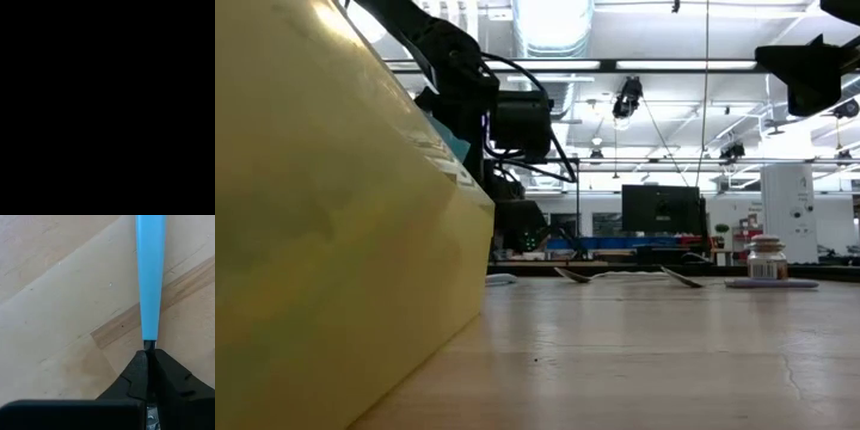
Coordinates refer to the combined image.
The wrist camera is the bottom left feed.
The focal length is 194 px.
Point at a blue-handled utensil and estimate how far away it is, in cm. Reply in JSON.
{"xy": [150, 275], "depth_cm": 9.7}
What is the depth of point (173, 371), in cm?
7.8
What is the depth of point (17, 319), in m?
0.12
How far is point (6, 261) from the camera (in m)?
0.11
